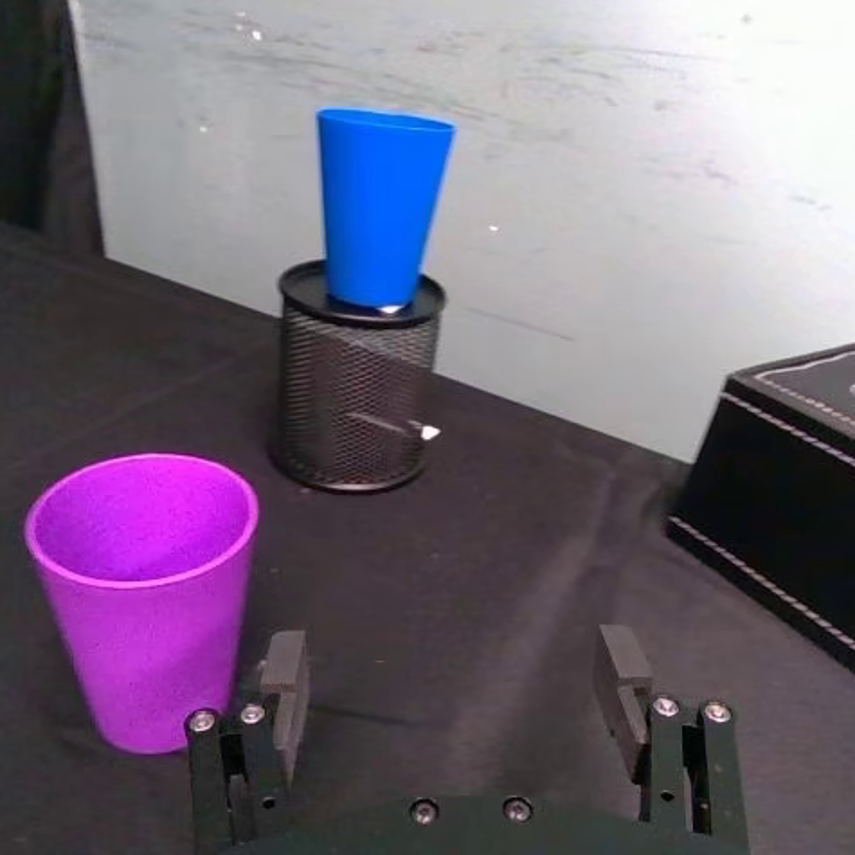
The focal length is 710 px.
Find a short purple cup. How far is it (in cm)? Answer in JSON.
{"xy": [146, 594], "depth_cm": 17.9}
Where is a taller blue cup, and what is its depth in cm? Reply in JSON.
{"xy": [386, 206], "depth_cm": 31.0}
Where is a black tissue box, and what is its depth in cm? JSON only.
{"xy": [852, 513], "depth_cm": 29.0}
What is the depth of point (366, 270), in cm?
32.9
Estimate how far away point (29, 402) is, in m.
0.41
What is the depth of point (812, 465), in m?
0.30
